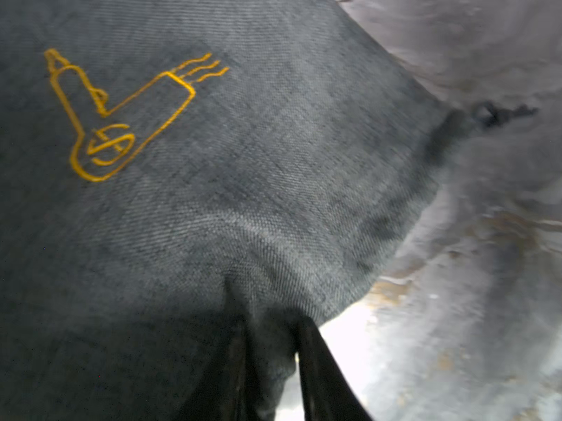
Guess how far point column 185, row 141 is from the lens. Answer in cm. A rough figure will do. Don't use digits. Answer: nine centimetres
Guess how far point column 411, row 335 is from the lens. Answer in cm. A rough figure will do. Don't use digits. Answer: eleven centimetres
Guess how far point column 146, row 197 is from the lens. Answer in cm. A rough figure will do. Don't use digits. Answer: nine centimetres
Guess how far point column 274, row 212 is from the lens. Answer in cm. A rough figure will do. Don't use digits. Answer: ten centimetres
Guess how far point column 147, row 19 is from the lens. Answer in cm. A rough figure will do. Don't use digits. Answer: nine centimetres
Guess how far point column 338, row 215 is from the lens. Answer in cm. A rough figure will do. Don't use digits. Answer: ten centimetres
